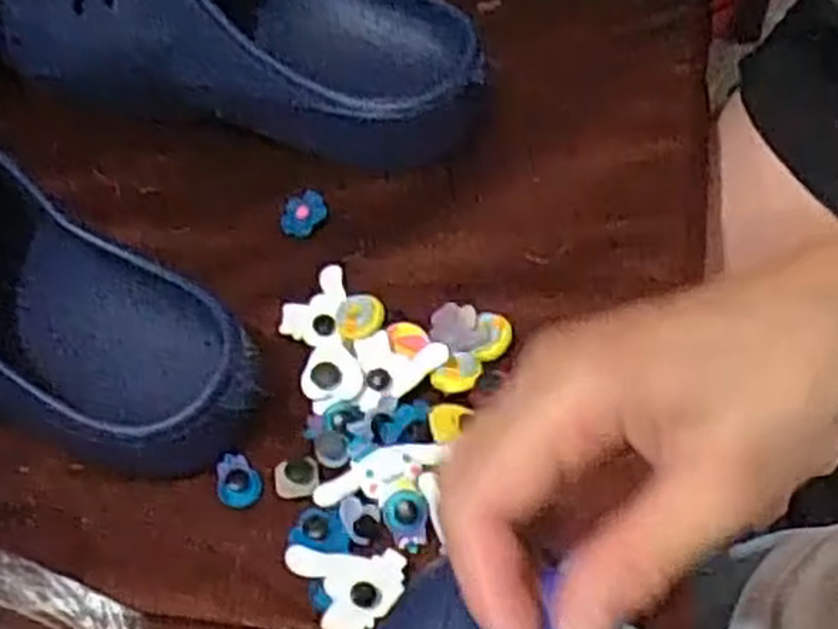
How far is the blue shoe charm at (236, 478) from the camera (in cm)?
43.2
